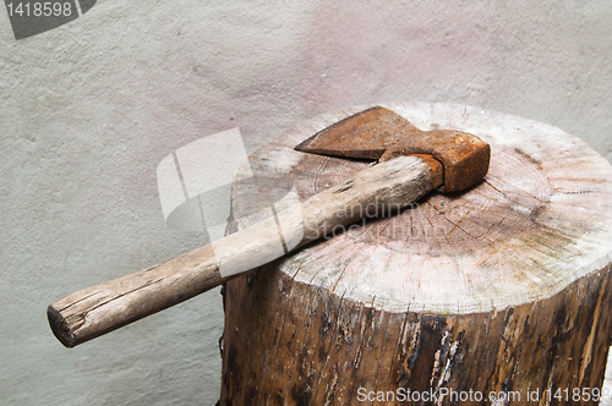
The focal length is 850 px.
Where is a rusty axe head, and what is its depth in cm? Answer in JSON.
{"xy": [403, 141], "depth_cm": 70.4}
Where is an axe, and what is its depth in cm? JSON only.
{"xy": [300, 220], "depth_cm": 60.8}
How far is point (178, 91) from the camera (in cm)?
82.4
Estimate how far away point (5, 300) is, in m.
0.805
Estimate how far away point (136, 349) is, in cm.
89.2
